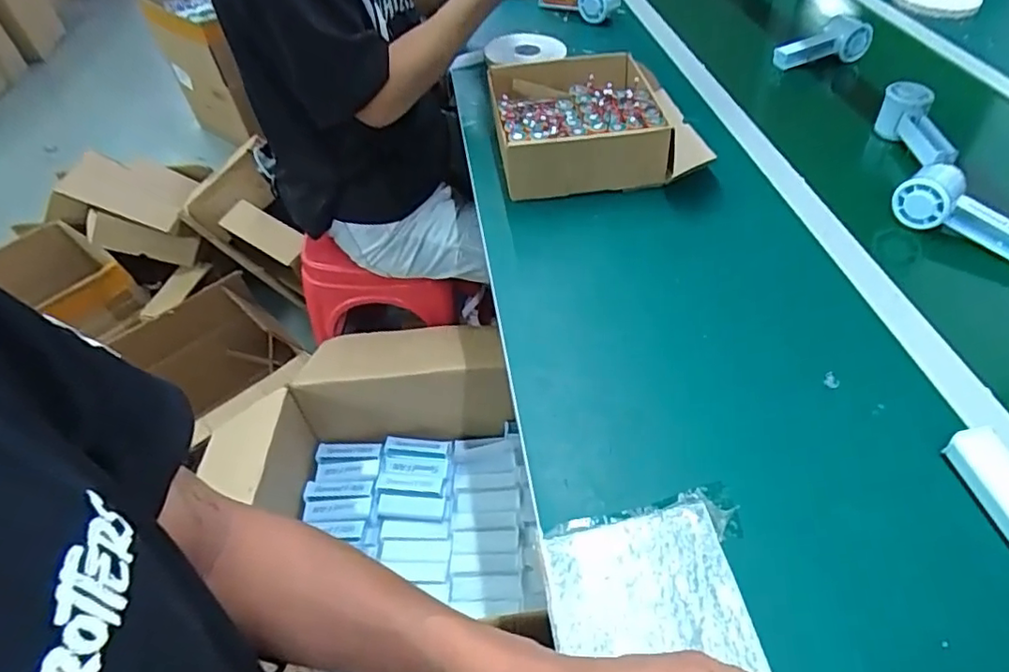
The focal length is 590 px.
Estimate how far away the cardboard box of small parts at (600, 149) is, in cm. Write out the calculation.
Endpoints: (503, 177), (714, 153)
Real span: about 25.2 cm
Span in the image = sqrt((714 - 503)^2 + (177 - 153)^2) = 212 px
Depth = focal length * real span / span in the image = 590 * 25.2 / 212 = 70.1 cm
